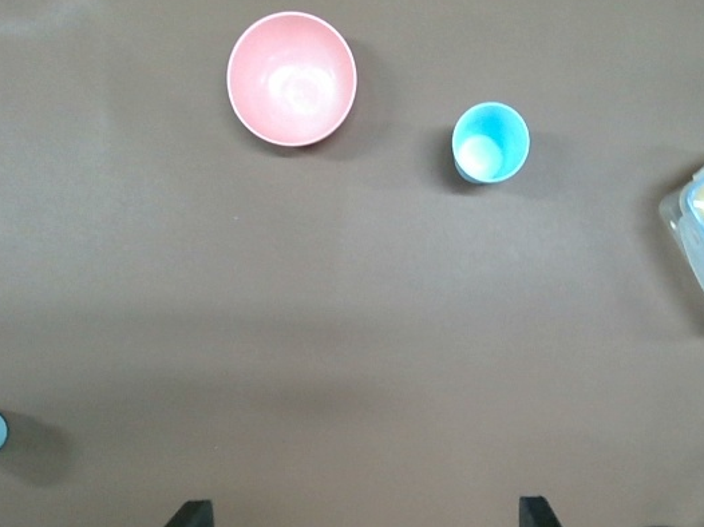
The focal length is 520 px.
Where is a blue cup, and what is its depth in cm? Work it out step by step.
Location: (490, 141)
Edges: (491, 102), (491, 182)
Size in the image = 182 - 102 = 80 px
True size ≈ 8.4 cm
Depth = focal length · true size / size in the image = 520 · 8.4 / 80 = 54.6 cm
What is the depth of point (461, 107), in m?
0.58
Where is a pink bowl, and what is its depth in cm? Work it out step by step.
Location: (291, 66)
Edges: (228, 78), (356, 78)
Size in the image = 356 - 228 = 128 px
True size ≈ 13.3 cm
Depth = focal length · true size / size in the image = 520 · 13.3 / 128 = 54.0 cm
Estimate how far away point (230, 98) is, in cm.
53.0
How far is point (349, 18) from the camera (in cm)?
57.0
